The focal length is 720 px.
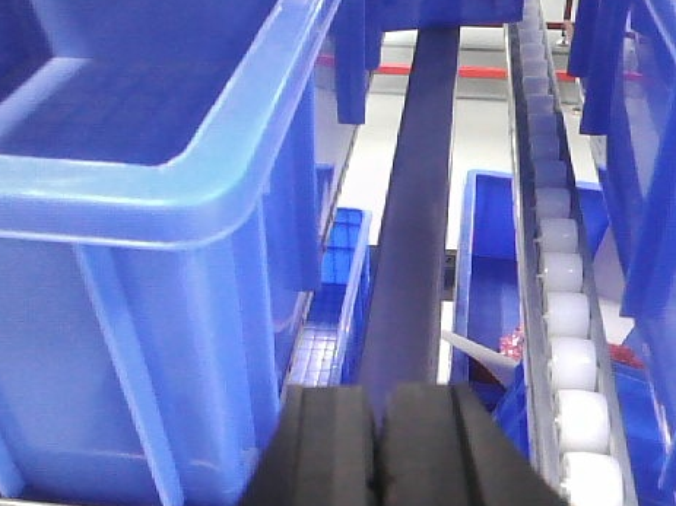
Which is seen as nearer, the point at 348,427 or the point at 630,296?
the point at 348,427

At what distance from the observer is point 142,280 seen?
215 mm

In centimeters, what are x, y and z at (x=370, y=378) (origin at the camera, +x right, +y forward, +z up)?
(1.5, 33.2, -5.8)

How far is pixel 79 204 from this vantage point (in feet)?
0.612

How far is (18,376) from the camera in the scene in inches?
9.89

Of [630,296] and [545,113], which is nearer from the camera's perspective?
[630,296]

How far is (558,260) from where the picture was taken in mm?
432

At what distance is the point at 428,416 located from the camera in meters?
0.103

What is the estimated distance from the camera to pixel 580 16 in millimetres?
535

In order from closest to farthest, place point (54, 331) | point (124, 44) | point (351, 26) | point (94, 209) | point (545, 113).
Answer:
point (94, 209)
point (54, 331)
point (351, 26)
point (545, 113)
point (124, 44)

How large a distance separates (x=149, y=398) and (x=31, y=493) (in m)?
0.089

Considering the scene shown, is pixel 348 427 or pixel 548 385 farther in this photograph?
pixel 548 385

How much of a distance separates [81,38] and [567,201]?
45.3 centimetres

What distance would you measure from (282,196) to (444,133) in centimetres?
23.8

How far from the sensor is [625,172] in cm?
40.7

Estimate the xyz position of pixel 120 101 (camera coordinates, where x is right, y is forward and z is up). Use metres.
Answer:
(-0.179, 0.605, 0.125)

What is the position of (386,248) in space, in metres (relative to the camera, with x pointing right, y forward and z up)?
(0.027, 0.399, 0.002)

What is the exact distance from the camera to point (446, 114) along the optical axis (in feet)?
1.746

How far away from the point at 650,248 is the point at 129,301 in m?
0.238

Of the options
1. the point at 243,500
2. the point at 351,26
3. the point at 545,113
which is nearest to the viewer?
the point at 243,500

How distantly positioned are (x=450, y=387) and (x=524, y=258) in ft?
1.158

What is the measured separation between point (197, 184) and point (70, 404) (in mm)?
113

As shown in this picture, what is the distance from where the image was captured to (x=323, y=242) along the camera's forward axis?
409mm
